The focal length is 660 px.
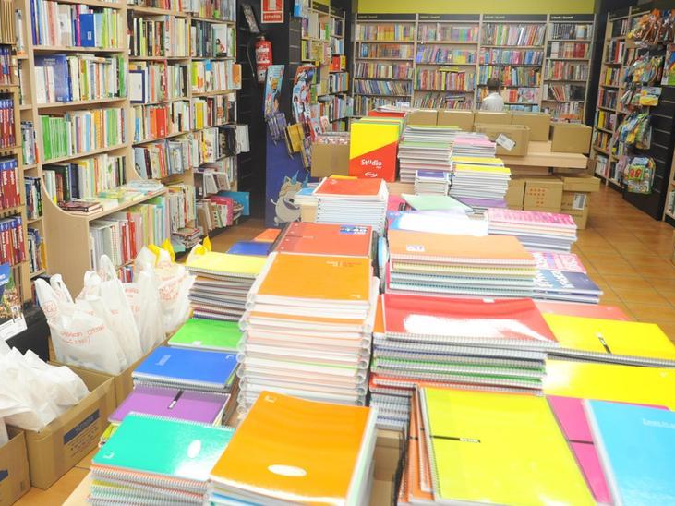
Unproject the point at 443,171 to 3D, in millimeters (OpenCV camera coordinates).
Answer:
(564, -443, 3652)

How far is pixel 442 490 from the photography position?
40.6 inches

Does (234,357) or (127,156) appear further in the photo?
(127,156)

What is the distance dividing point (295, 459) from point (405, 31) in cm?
1150

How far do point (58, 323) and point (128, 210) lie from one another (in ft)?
7.45

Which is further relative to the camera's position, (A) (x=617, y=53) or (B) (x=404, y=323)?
(A) (x=617, y=53)

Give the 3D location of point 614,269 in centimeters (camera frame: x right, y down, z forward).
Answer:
(247, 15, 626)

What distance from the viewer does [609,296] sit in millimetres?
5458

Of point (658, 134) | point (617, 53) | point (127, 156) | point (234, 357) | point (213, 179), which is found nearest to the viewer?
point (234, 357)

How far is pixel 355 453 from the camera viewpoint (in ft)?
3.56

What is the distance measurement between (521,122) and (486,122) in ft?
1.34

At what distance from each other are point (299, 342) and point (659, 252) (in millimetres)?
6422

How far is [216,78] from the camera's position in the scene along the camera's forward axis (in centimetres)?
633

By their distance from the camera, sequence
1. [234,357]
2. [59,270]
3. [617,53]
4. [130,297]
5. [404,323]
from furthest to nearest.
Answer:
[617,53] → [59,270] → [130,297] → [234,357] → [404,323]

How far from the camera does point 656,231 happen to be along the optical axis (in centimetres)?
779

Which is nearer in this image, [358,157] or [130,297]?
[130,297]

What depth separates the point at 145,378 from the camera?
1.60 m

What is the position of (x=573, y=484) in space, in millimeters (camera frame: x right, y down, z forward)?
(364, 361, 1077)

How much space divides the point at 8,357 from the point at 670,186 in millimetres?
7816

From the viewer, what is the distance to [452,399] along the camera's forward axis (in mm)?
1307

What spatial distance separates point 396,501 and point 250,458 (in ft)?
0.87

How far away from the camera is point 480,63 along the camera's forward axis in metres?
11.6

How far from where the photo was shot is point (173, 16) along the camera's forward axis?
5.43 m
